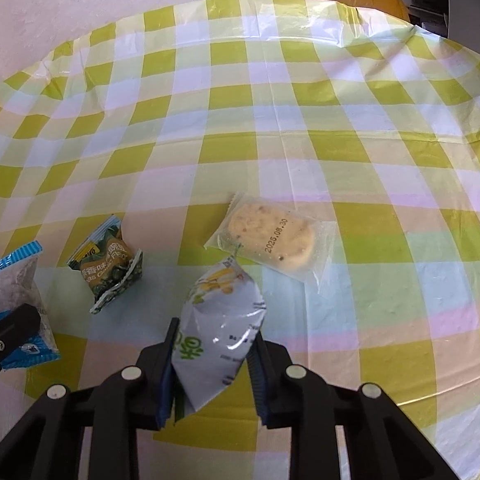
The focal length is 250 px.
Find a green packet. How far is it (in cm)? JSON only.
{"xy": [109, 266], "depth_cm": 15.1}
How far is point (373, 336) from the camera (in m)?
0.12
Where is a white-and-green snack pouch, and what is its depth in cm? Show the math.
Position in the image: (223, 311)
Edge pixels: (179, 325), (245, 356)
Span in the image = √((245 - 179)² + (356 - 325)²) = 73 px
Actual span ≈ 2.6 cm
Distance = focal length · actual span / span in the image = 250 · 2.6 / 73 = 8.9 cm
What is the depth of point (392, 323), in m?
0.12
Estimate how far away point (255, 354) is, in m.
0.09
